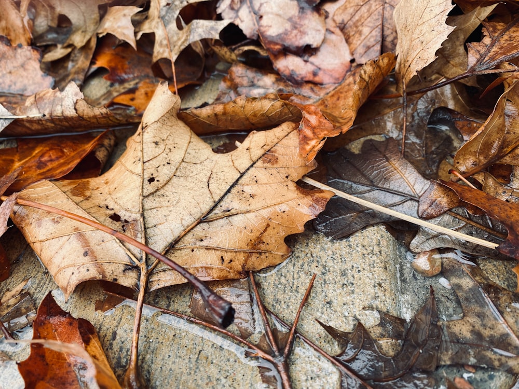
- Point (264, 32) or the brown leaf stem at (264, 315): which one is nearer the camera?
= brown leaf stem at (264, 315)
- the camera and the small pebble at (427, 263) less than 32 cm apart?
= Yes.
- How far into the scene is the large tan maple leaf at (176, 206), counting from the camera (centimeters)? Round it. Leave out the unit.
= 21
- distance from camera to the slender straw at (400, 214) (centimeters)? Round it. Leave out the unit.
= 22
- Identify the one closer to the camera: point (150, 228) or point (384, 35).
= point (150, 228)
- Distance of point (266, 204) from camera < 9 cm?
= No.
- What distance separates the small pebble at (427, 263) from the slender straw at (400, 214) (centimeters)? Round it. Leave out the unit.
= 2
